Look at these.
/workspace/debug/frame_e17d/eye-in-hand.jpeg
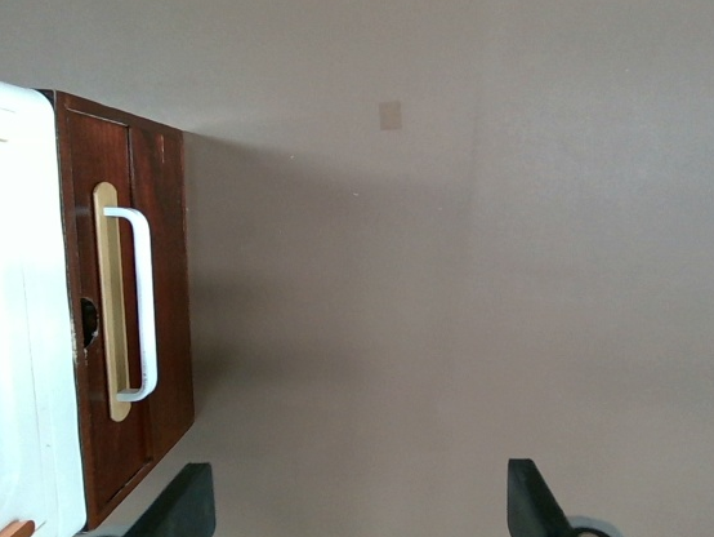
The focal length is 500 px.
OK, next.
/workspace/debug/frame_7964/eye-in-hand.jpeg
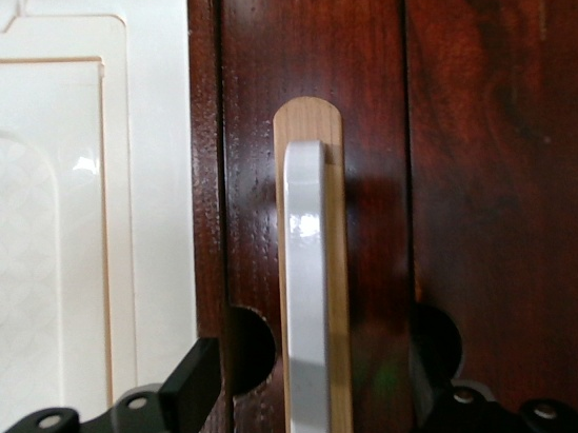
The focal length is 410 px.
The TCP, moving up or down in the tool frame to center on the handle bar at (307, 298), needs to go 1.8cm up.
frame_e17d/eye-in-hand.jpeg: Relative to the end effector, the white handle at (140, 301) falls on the left.
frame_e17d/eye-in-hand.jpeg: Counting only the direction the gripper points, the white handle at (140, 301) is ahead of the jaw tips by 27.2cm.
